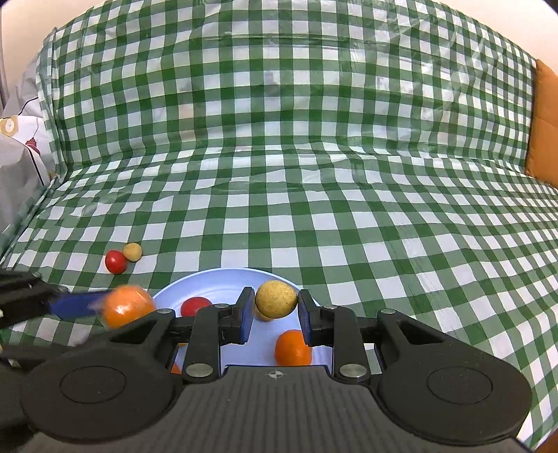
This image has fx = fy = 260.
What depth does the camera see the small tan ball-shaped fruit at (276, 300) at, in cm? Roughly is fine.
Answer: 13
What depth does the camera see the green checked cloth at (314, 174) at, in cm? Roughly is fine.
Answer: 45
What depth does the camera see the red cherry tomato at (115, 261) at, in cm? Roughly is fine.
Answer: 29
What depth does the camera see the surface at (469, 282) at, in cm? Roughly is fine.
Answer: 28
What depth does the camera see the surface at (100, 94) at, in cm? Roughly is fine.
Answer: 42
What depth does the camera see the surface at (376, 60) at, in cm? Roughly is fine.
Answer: 45
